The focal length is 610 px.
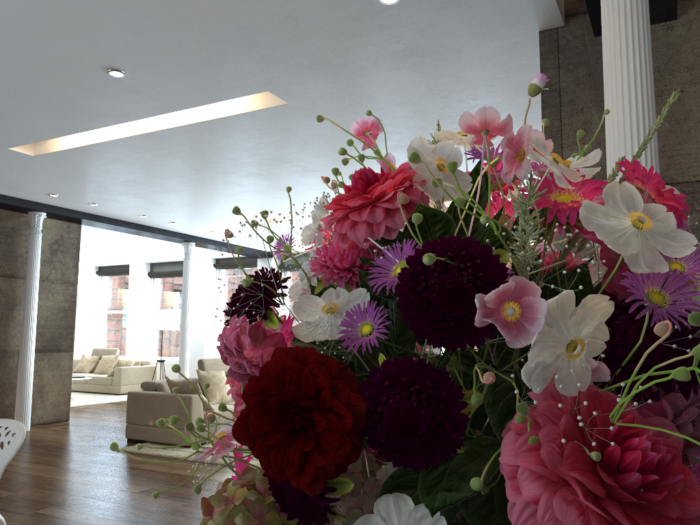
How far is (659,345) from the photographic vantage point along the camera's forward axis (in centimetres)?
41

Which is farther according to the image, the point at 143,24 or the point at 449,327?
the point at 143,24

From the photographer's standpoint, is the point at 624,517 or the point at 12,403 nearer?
the point at 624,517

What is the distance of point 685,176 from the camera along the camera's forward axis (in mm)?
3041

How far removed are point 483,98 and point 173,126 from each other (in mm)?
2569

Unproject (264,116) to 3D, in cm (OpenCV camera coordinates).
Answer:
(-68, -117, 485)

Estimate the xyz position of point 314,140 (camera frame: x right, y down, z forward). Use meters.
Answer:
(-0.32, -1.10, 5.44)

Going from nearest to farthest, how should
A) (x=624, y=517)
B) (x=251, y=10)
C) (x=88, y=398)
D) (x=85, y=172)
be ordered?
(x=624, y=517)
(x=251, y=10)
(x=85, y=172)
(x=88, y=398)

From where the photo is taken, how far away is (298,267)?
1270 centimetres

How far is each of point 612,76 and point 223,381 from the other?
6.69 meters

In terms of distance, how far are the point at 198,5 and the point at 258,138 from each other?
2187 millimetres

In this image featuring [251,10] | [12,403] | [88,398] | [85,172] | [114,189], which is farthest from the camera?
[88,398]

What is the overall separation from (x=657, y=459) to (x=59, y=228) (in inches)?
377

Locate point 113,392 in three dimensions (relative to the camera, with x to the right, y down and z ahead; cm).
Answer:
(-489, 269, 1252)

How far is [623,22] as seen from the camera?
207cm

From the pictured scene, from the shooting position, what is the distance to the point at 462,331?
39 cm

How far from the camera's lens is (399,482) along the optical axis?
0.45 m

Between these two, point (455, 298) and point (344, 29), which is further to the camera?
point (344, 29)

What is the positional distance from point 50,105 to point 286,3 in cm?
245

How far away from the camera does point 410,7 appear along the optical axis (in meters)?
3.23

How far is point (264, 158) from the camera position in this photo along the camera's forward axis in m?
5.99

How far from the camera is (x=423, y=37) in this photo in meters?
3.56

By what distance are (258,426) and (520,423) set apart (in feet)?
0.56
